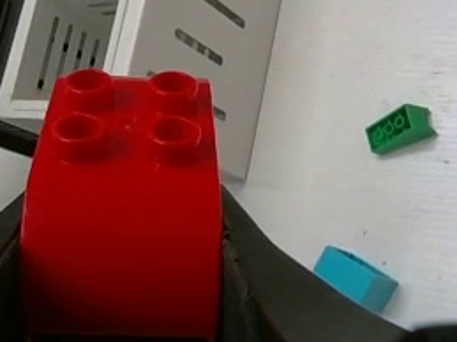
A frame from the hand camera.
Check whether the width of the glossy red plastic two-by-two brick at 120,221 is under 6 cm. Answer yes or no. yes
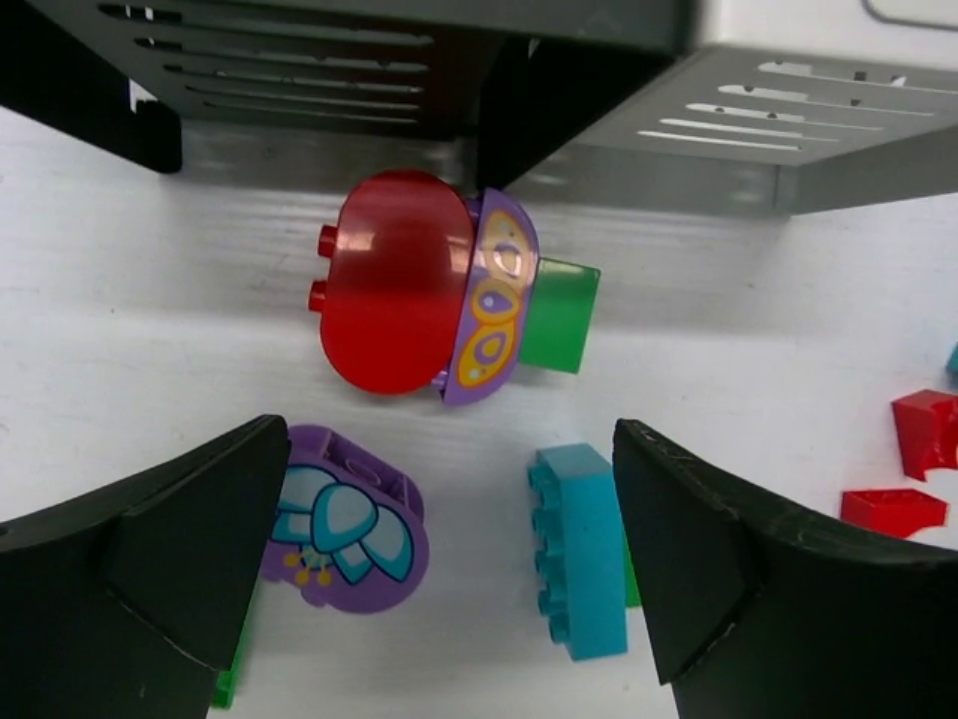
Check whether the width of the green brick at 563,291 is under 3 cm. Answer yes or no. yes
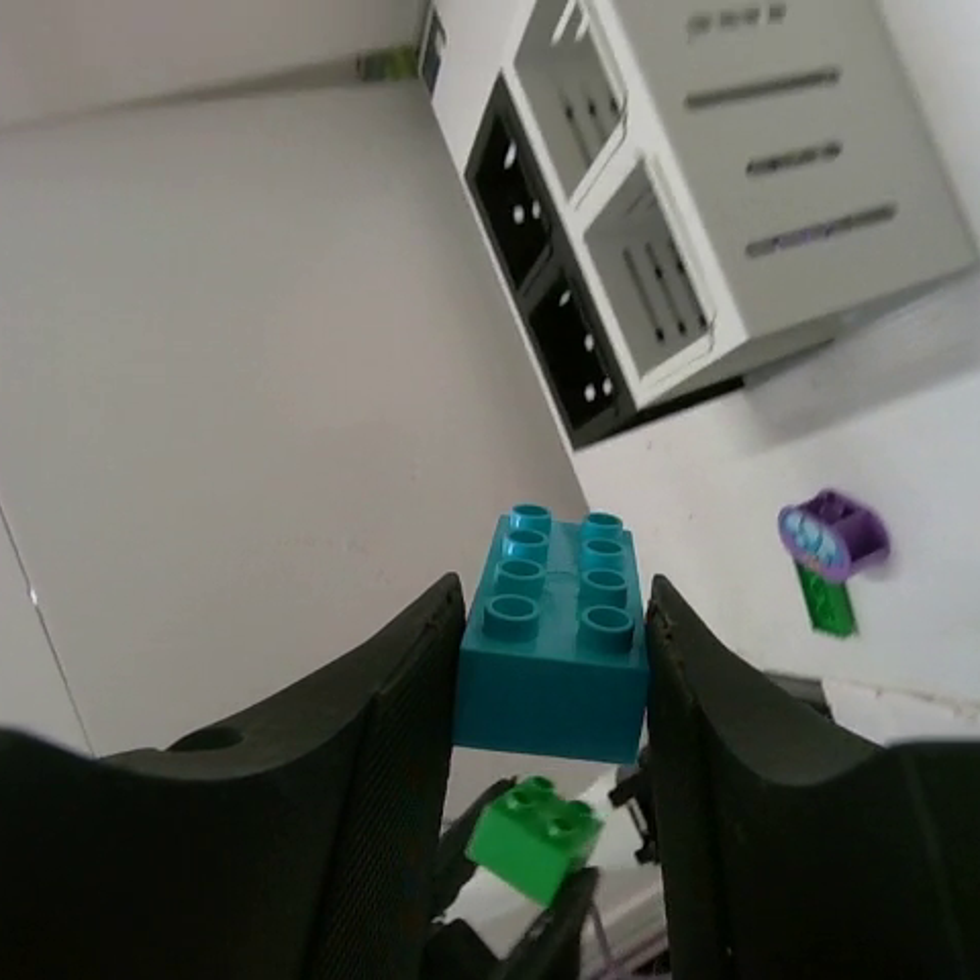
Check whether the width of the purple lego at 831,535 is under 9 cm. Answer yes or no. yes
